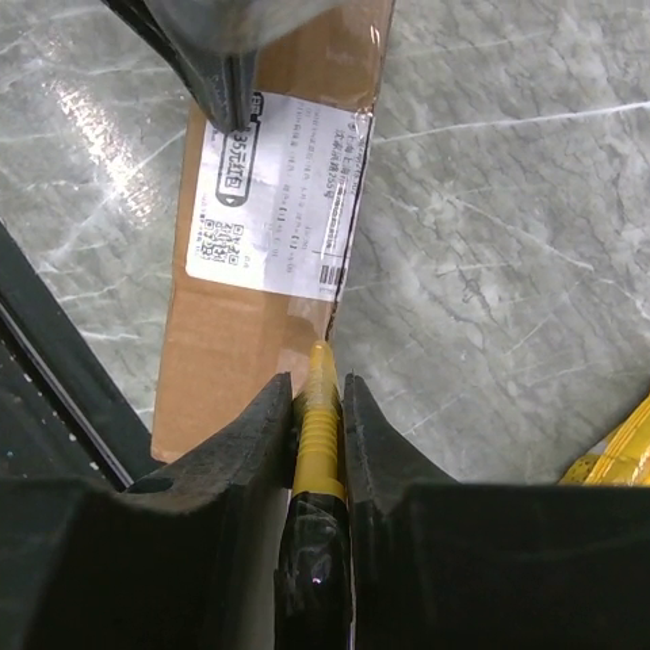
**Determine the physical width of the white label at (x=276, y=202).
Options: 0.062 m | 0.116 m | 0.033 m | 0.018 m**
0.062 m

